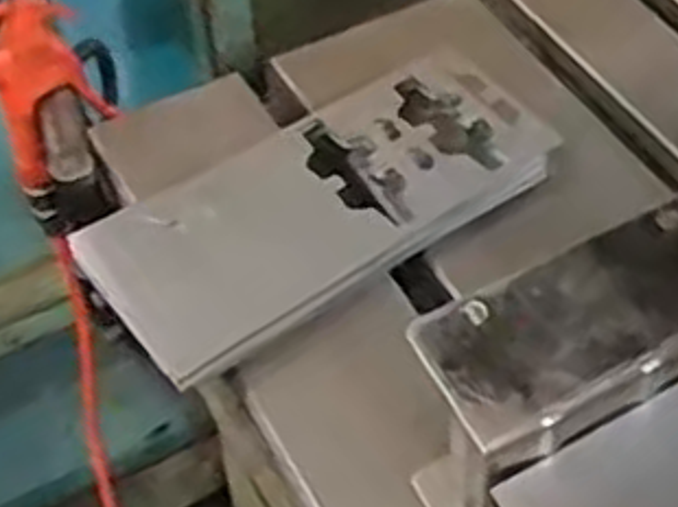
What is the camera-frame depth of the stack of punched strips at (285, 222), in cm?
73.4
